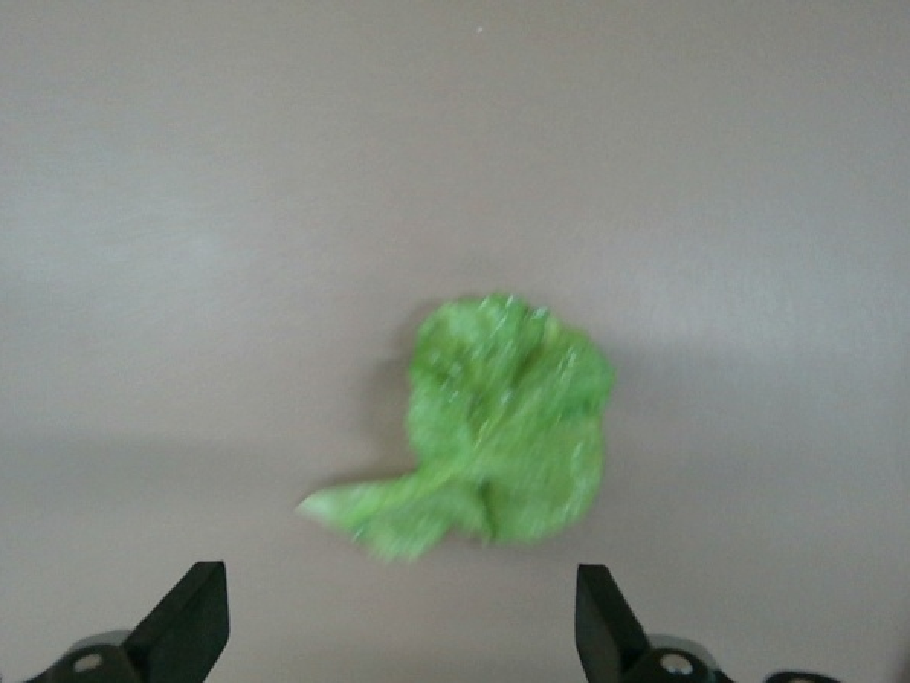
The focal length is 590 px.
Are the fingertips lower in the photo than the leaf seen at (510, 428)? yes
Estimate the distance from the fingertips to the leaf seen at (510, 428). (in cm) 15 cm
